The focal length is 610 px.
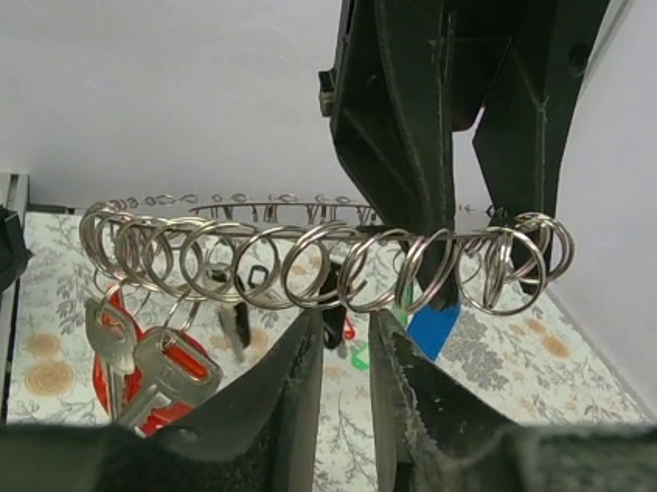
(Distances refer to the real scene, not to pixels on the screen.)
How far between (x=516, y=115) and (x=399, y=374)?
0.136 metres

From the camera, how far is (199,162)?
0.815m

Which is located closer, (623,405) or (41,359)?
(41,359)

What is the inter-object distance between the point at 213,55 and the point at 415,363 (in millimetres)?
694

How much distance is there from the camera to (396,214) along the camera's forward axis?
8.59 inches

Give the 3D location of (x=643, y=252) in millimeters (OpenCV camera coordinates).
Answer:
(420, 8, 791)

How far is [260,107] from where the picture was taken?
2.602 ft

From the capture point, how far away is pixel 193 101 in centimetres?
76.3

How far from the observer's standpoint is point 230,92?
76.9cm

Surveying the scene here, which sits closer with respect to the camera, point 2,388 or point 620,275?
point 2,388

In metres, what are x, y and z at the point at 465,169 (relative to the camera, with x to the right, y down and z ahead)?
(0.212, -0.118, 0.936)

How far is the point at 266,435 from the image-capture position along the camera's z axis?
2.94 inches

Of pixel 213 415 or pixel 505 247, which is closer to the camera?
pixel 213 415

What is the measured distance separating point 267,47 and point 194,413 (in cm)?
71.6

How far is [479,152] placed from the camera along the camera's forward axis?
239mm

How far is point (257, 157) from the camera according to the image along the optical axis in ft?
2.746

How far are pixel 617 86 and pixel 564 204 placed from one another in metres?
0.187

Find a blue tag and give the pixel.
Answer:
(434,328)
